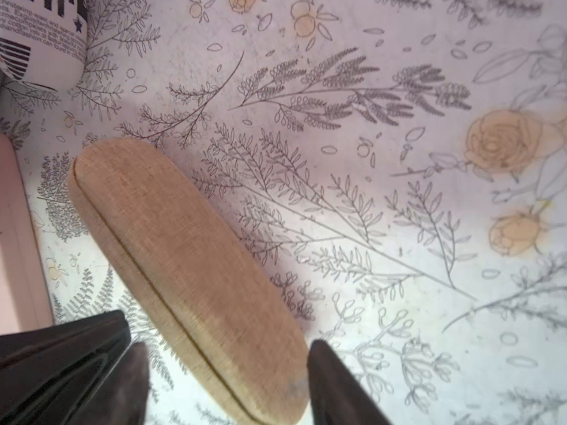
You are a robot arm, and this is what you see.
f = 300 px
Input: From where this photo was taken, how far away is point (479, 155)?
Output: ~15.9 cm
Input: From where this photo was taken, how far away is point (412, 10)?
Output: ~15.2 cm
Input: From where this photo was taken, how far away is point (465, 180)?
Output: ~16.2 cm
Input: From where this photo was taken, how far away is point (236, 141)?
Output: ~17.4 cm
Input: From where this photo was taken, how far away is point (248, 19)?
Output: ~16.2 cm
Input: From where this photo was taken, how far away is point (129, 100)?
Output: ~17.9 cm
